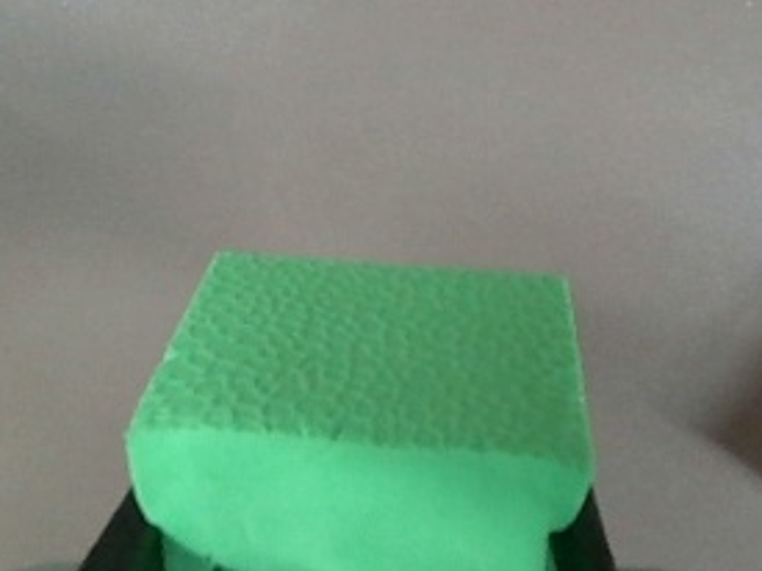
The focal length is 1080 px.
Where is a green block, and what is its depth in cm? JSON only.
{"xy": [361, 447], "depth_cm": 13.1}
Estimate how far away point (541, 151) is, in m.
0.34
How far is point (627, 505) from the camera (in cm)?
35.6
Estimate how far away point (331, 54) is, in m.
0.34
